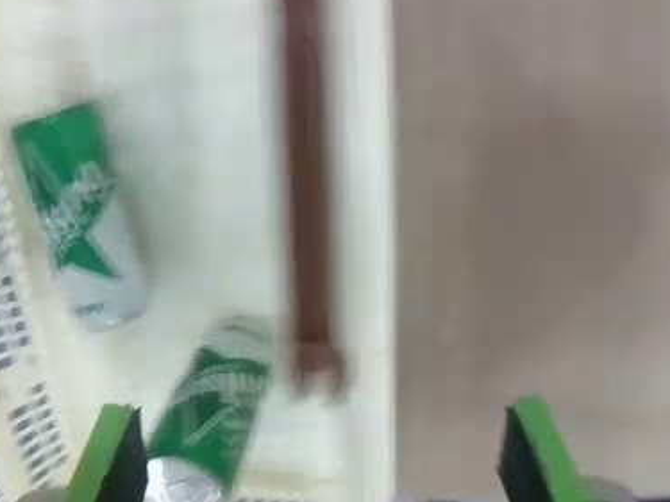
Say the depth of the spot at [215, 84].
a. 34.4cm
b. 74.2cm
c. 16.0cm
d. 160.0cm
a. 34.4cm

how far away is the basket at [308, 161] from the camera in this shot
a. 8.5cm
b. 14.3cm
b. 14.3cm

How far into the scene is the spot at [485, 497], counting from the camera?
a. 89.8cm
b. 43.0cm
b. 43.0cm

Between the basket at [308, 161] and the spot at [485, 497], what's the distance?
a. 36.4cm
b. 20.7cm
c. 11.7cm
a. 36.4cm

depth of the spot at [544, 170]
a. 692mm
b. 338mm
b. 338mm

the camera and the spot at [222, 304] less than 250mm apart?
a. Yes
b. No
b. No

